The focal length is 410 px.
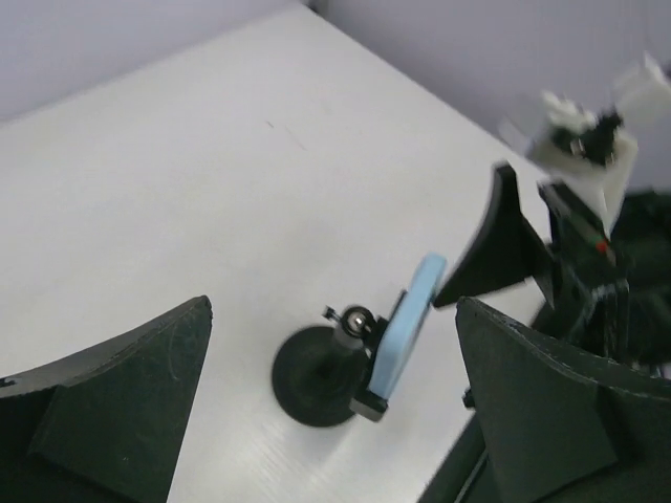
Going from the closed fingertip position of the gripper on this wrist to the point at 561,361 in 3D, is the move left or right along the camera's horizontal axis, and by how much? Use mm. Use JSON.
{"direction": "right", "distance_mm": 49}

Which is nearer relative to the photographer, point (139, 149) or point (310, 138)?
point (139, 149)

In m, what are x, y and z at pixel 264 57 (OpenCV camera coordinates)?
(-0.131, -0.360, 0.731)

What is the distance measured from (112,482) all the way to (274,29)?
848 mm

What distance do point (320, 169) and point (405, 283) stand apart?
0.711 ft

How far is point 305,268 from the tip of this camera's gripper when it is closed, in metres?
0.382

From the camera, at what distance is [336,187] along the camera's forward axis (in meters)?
0.609

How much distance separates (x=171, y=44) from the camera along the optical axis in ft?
2.167

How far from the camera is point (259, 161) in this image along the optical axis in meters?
0.606

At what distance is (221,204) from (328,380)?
0.898 ft

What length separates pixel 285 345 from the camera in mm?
470

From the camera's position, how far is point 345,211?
0.589 m

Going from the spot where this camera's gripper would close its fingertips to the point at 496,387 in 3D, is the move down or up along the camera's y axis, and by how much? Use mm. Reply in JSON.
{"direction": "down", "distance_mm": 18}

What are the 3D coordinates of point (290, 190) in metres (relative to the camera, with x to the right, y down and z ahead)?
(-0.067, -0.097, 0.590)

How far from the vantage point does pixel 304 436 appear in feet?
1.405

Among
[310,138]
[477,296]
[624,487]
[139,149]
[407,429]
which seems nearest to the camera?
[624,487]

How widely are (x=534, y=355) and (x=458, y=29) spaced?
773mm

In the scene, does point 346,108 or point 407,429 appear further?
point 346,108

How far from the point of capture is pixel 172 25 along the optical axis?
638 mm

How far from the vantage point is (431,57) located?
77.9cm

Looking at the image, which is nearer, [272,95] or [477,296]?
[477,296]

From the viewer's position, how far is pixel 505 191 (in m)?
0.281

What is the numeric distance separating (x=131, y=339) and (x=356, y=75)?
0.744 m

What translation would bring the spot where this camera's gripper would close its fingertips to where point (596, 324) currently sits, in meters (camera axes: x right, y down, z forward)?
(0.127, 0.015, 0.048)

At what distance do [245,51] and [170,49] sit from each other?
0.428 feet

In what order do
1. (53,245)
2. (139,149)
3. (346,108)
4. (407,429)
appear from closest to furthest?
(407,429) → (53,245) → (139,149) → (346,108)

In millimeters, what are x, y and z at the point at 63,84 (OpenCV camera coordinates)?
(-387, -245, 574)
